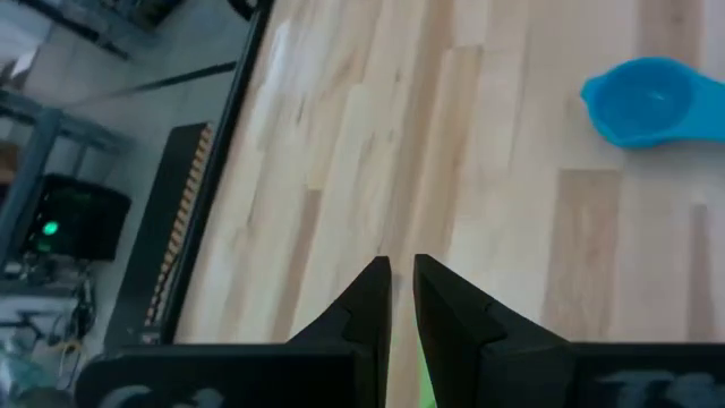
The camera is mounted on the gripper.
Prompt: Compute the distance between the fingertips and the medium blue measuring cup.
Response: 29.4 cm

